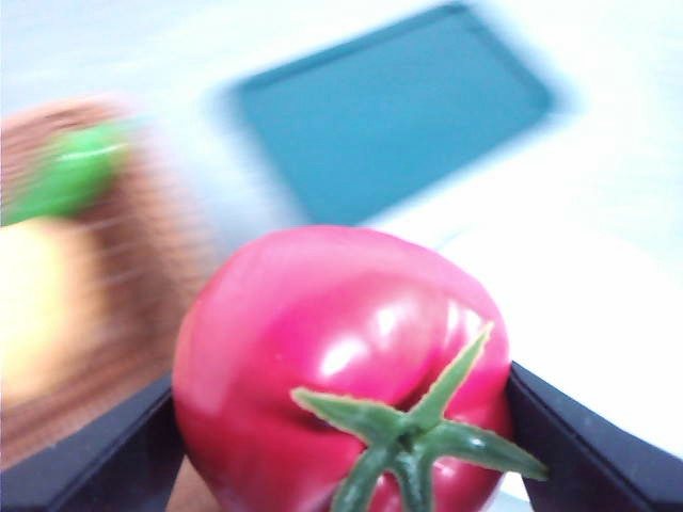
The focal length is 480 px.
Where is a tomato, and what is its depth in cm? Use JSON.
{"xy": [349, 312], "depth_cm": 9.7}
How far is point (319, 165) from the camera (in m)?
0.371
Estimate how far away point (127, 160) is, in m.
0.289
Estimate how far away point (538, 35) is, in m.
0.458
